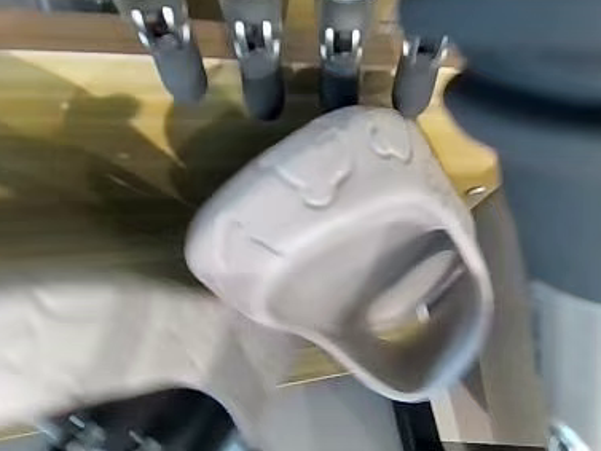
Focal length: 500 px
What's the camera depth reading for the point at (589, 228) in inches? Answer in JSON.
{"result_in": 2.6}
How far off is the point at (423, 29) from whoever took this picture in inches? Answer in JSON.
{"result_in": 2.7}
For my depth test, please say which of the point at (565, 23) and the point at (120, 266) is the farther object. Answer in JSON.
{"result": "point at (120, 266)"}
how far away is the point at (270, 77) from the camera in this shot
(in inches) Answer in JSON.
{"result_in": 6.2}
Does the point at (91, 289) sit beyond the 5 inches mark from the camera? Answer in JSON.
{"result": true}
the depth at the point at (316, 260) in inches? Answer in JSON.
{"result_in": 6.3}
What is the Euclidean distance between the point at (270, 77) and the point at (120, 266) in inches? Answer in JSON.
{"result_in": 3.2}
